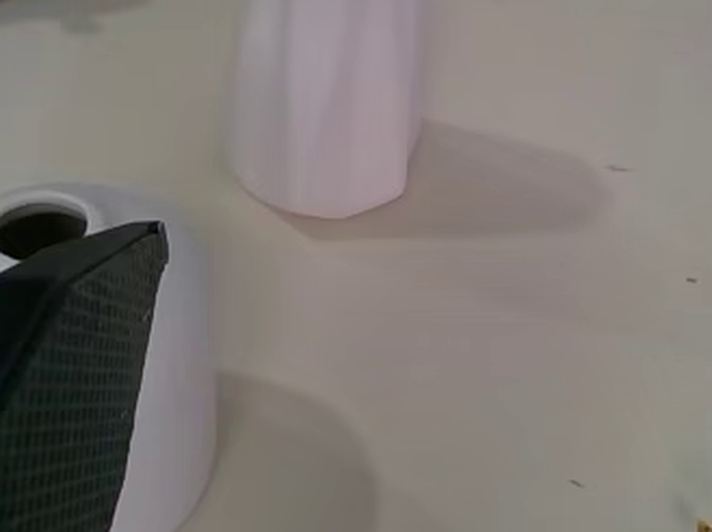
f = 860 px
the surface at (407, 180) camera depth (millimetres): 341
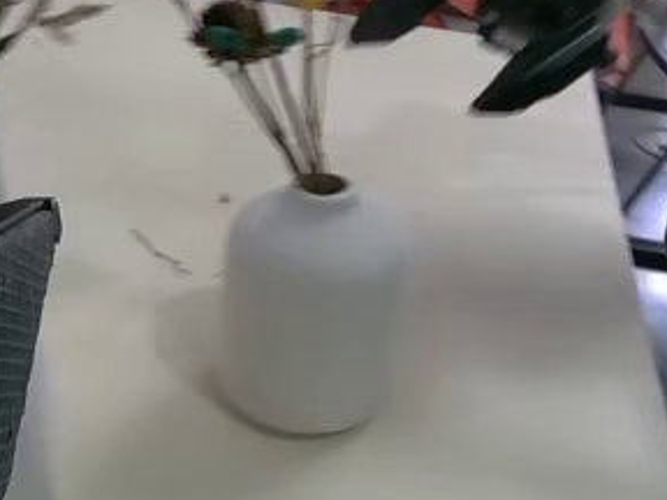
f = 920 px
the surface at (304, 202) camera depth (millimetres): 343
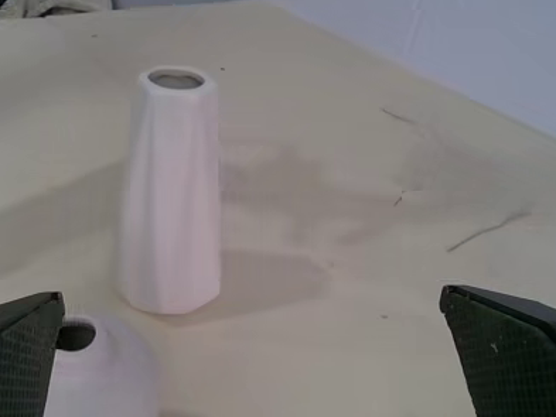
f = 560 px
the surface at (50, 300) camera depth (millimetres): 94
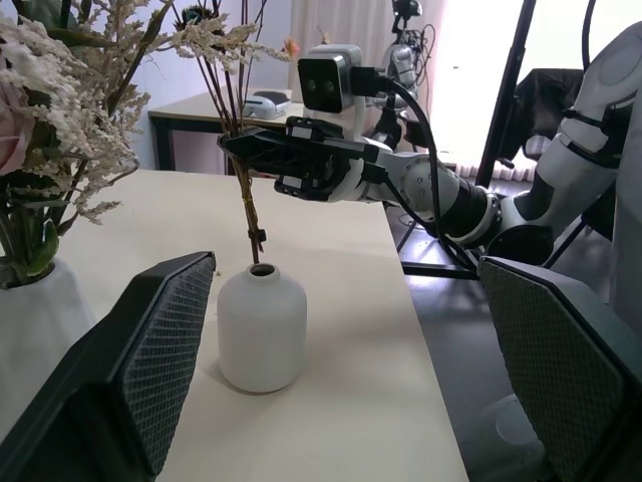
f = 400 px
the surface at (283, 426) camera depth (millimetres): 292
